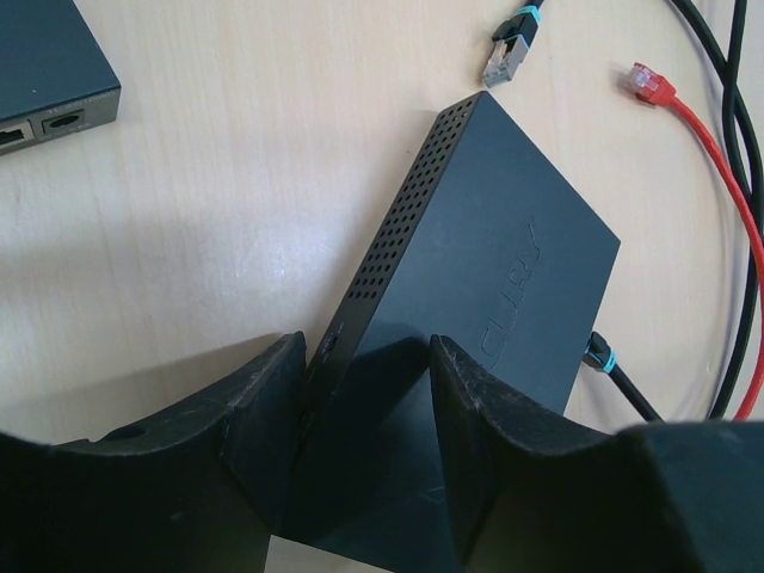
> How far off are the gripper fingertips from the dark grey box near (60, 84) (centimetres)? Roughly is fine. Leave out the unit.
10
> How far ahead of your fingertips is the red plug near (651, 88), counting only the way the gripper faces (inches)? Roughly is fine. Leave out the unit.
6
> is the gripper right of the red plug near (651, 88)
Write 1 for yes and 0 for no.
0
